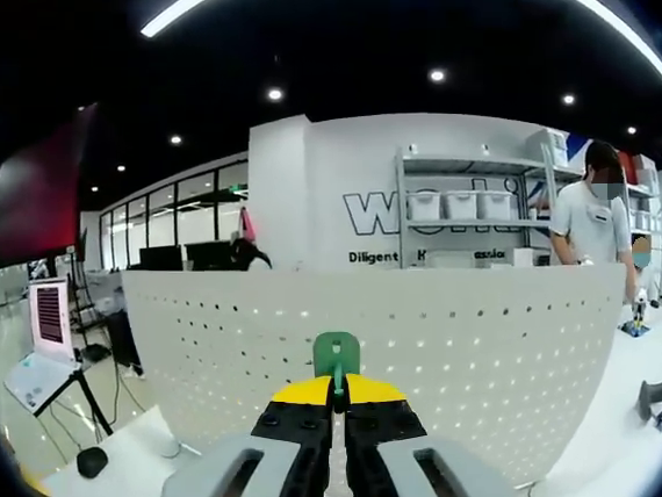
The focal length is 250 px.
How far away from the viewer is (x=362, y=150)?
2.574m

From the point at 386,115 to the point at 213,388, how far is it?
2.933 meters

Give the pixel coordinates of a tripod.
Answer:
(94, 401)

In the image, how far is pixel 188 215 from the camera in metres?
3.779

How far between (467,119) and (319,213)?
2097 millimetres

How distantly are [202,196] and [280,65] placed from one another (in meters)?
2.526

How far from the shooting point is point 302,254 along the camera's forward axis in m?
2.512

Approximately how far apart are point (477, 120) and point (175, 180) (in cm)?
488.4

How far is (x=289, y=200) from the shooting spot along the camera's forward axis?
8.303 ft

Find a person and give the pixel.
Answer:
(597, 217)

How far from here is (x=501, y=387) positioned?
169mm

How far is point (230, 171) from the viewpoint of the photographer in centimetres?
349.8

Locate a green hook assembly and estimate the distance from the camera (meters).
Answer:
[337, 354], 0.120 meters

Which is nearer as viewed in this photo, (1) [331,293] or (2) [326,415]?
(2) [326,415]

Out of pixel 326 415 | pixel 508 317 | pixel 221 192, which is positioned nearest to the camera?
pixel 326 415

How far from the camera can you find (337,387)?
0.102 m

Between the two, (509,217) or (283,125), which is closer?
(509,217)

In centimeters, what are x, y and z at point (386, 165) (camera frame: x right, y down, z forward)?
(59.2, -90.8, 251.7)

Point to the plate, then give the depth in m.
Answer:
(450,347), 0.183 m

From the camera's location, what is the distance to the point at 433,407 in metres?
0.188

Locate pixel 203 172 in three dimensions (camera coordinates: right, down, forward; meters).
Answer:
(-2.158, -1.313, 3.639)
